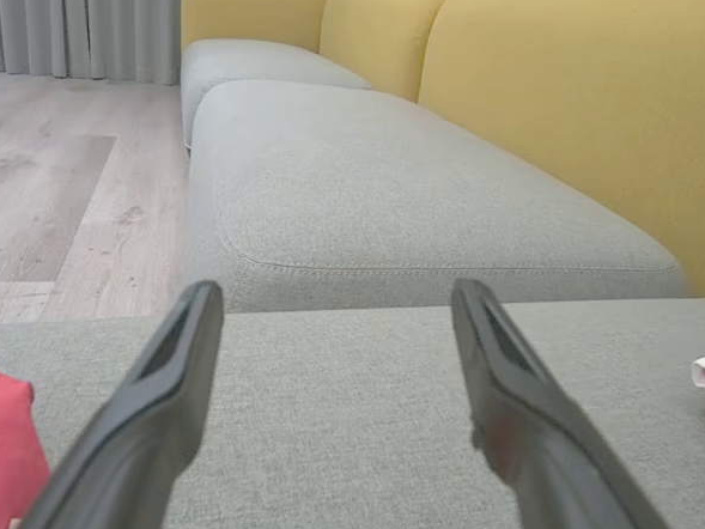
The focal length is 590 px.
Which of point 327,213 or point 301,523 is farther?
point 327,213

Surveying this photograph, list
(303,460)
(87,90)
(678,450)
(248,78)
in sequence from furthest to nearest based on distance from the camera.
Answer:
(87,90), (248,78), (678,450), (303,460)

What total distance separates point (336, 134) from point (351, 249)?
1.294 feet

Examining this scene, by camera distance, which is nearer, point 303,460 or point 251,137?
point 303,460

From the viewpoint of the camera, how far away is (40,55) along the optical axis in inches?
121.34

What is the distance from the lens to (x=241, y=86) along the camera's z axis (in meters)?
1.33

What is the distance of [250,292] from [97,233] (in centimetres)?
93.6

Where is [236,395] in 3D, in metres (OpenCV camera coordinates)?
(-0.057, 0.065, 0.287)

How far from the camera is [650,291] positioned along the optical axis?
2.155 feet

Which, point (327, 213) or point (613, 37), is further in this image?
point (613, 37)

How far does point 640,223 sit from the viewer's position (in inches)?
32.90

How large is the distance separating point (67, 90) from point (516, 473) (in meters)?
3.20

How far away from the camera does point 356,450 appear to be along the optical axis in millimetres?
257

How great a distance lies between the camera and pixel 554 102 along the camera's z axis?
103.3 centimetres

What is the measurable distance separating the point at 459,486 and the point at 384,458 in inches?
1.28

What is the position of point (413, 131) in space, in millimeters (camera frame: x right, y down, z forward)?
(108, -235, 1033)

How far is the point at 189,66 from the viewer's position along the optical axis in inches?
78.54

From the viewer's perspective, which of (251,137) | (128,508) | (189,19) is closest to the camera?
(128,508)

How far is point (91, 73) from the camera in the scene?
125.54 inches

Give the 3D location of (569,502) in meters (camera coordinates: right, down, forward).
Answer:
(0.025, 0.028, 0.069)

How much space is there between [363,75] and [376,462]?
188.1 centimetres

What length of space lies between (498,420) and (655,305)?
44.7 centimetres

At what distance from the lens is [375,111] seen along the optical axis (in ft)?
3.87
